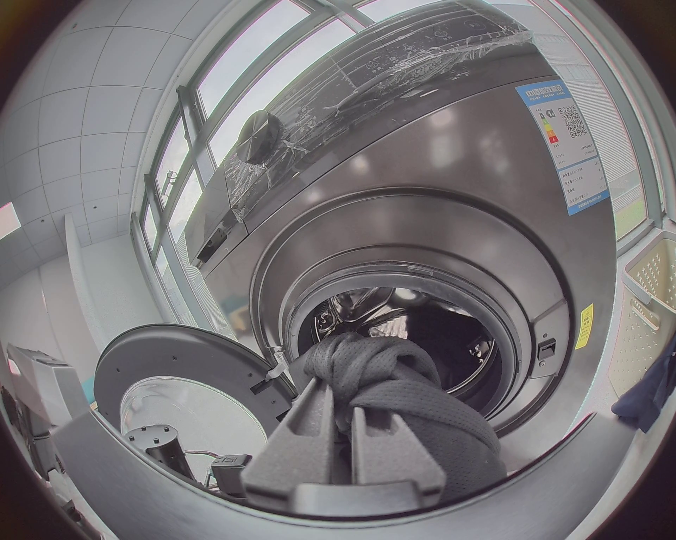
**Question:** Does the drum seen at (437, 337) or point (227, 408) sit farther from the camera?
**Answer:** the drum seen at (437, 337)

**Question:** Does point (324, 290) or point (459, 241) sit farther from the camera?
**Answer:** point (324, 290)

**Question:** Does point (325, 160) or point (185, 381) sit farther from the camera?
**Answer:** point (185, 381)

